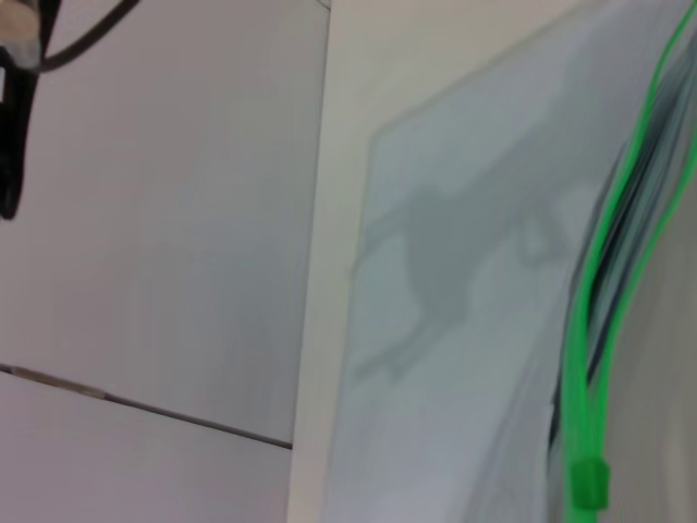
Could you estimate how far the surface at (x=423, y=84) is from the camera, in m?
0.456 m.
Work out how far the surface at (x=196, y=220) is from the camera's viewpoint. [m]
0.433 m.
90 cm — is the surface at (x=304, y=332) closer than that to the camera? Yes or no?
Yes.
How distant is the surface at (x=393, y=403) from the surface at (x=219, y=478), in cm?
11.1 cm.
